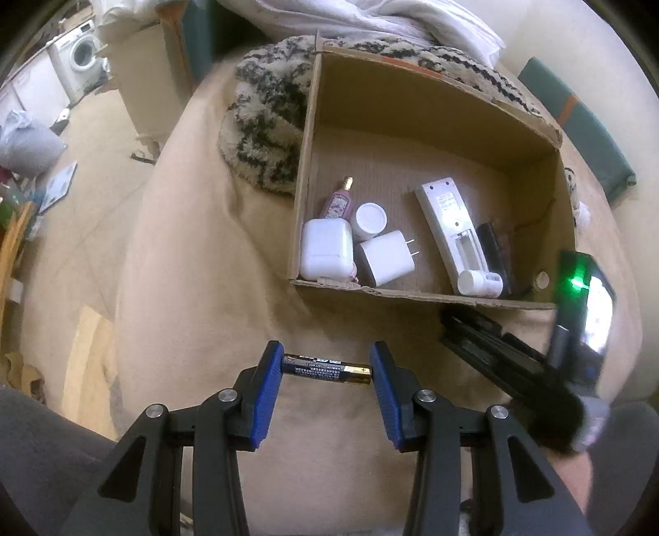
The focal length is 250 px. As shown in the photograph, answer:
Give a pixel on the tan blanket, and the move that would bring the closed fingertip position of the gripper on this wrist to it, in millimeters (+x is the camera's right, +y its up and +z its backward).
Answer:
[198,264], offset (-120, 50, -86)

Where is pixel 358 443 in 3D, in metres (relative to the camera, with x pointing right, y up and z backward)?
(0.027, -0.140, -0.186)

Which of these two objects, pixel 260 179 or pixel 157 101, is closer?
pixel 260 179

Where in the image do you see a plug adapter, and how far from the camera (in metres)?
(387, 258), 0.221 metres

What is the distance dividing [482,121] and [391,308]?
21.8 centimetres

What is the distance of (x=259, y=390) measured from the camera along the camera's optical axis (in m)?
0.082

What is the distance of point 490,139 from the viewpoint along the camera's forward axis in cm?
21.3

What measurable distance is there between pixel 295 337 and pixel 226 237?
11.3 cm

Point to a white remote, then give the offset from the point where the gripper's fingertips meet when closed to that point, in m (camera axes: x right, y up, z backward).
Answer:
(451,231), offset (0.127, 0.085, -0.104)

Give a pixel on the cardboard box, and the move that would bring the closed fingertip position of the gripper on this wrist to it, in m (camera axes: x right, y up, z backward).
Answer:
[303,173], offset (-0.014, 0.097, -0.008)

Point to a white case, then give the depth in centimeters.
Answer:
(328, 248), 19.9 centimeters

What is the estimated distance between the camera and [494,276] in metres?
0.216

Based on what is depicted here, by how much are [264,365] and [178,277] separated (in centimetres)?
16.3

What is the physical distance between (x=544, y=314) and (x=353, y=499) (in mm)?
326

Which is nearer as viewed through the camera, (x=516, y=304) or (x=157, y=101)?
(x=516, y=304)

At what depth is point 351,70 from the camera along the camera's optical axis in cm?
15.9

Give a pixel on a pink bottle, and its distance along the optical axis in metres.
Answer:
[339, 202], 0.230 metres

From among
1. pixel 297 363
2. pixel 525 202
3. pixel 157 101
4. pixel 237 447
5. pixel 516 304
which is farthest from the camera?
pixel 157 101

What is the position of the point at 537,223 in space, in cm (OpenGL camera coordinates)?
(25.7, 7.0, -22.7)

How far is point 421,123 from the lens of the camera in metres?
0.221

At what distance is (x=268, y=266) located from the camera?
0.730 feet

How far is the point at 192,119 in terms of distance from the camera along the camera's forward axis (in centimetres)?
29.2

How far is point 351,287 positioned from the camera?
141mm
